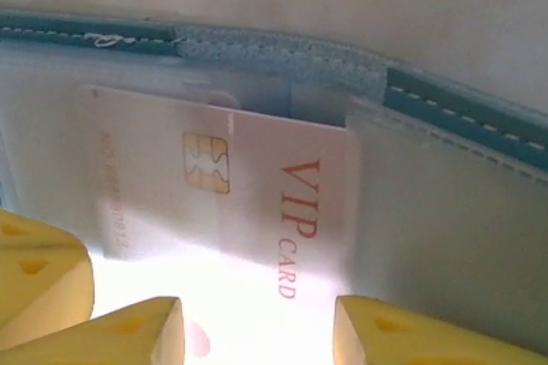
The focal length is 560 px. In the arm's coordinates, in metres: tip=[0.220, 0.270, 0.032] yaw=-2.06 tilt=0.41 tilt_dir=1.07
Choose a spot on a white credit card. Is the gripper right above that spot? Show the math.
White credit card: pixel (270, 191)
Going straight down, the gripper lands at: (283, 278)
Gap right in the image ≈ -0.004 m
Gap up in the image ≈ 0.017 m
Image right, in the arm's axes = (cos(yaw), sin(yaw)) = (cos(-2.06), sin(-2.06)) = (-0.470, -0.883)
Image up, in the arm's axes = (-sin(yaw), cos(yaw)) = (0.883, -0.470)
Move = gap right · image right + gap up · image up = -0.004 · (-0.470, -0.883) + 0.017 · (0.883, -0.470) = (0.017, -0.004) m
Goal = tip + move = (0.220, 0.270) + (0.017, -0.004) = (0.237, 0.266) m
Length of the move = √(0.017² + (-0.004)²) = 0.017 m
Lined up (within 0.02 m)? 0.017 < 0.02, so yes
